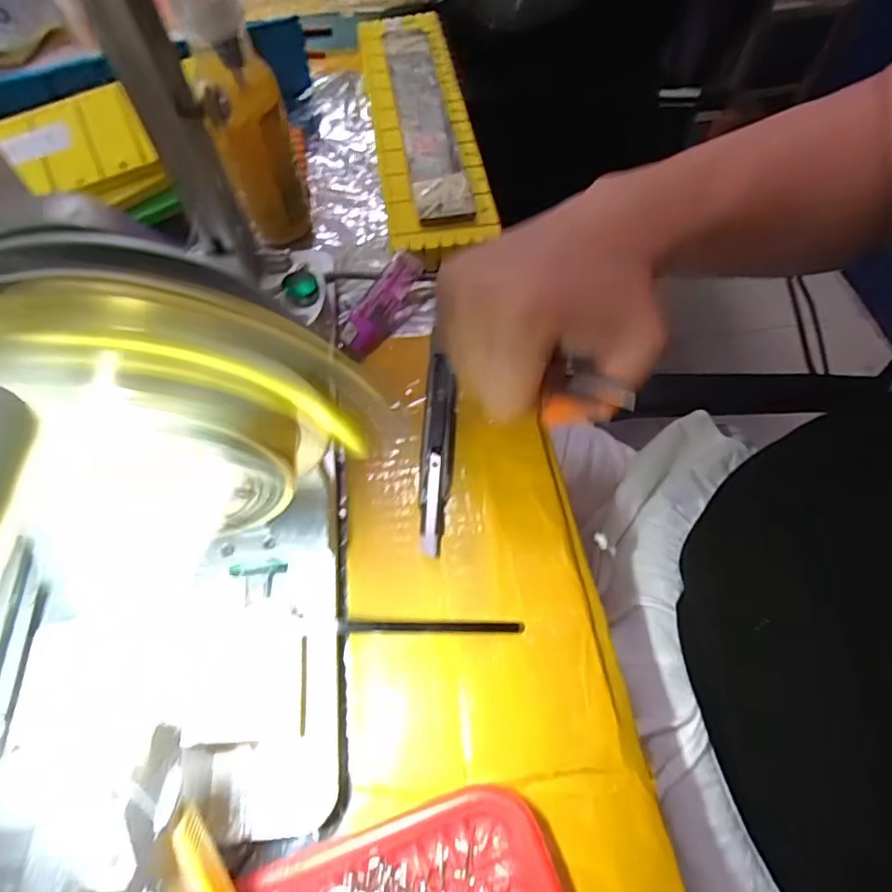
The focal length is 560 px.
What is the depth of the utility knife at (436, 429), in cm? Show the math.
Opposite edges: (445, 355), (428, 556)
Physical span across the line of sight ~ 11.6 cm
Span in the image = sqrt((445 - 428)**2 + (556 - 355)**2) = 202 px
Depth = focal length * physical span / span in the image = 560 * 11.6 / 202 = 32.2 cm
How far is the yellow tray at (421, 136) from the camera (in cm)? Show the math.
Opposite edges: (403, 16), (443, 259)
Physical span across the line of sight ~ 21.4 cm
Span in the image = sqrt((443 - 403)**2 + (259 - 16)**2) = 246 px
Depth = focal length * physical span / span in the image = 560 * 21.4 / 246 = 48.7 cm
